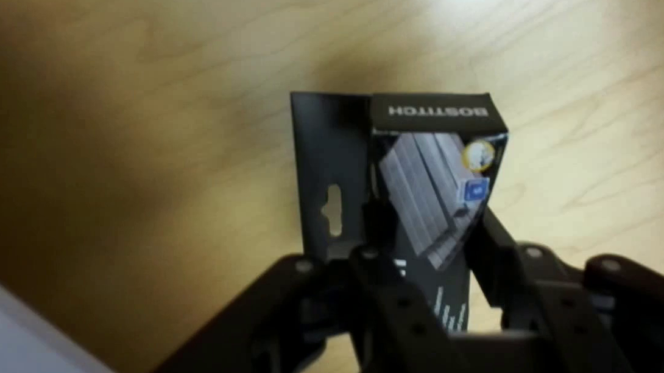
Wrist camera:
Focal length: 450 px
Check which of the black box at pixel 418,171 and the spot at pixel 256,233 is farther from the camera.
The spot at pixel 256,233

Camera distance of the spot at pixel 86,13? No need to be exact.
197 millimeters

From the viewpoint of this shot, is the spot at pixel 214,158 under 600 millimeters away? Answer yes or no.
Yes

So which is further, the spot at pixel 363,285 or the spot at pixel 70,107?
The spot at pixel 70,107

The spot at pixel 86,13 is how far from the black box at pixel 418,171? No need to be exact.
162 millimeters

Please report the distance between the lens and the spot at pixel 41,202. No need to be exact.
248 millimeters

